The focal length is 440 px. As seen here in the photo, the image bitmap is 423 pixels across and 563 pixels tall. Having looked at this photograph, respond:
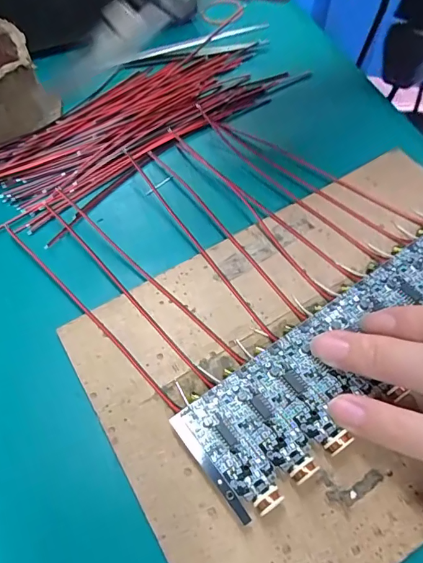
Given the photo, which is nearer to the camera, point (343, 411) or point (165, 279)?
point (343, 411)

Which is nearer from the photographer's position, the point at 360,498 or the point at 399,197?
the point at 360,498

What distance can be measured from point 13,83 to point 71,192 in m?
0.065

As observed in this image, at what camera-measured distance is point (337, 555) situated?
0.455 ft

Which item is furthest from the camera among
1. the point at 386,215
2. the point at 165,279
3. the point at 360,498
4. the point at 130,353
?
the point at 386,215

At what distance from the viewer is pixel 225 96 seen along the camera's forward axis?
0.885 ft

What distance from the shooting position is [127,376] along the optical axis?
0.171m

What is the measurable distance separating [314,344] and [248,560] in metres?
0.077

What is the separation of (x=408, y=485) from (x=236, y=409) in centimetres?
6.1

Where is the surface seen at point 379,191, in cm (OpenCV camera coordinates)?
(8.2, -4.4, 22.8)

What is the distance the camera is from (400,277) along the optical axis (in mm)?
191

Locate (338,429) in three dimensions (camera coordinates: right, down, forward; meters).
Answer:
(0.043, 0.052, 0.155)

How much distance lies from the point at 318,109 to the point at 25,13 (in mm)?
196

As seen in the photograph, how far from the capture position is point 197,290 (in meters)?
0.194

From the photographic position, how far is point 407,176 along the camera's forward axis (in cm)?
23.2

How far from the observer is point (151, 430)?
16.0 centimetres

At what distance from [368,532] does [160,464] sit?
71 mm

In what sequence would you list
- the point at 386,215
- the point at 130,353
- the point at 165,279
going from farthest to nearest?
the point at 386,215 > the point at 165,279 > the point at 130,353

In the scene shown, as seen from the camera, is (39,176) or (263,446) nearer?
(263,446)

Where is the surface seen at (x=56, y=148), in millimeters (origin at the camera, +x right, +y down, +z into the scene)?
(-87, -73, 240)

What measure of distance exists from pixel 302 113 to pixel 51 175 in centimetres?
15.1

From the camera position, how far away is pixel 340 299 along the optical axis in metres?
0.185

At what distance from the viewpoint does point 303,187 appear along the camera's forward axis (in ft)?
0.757
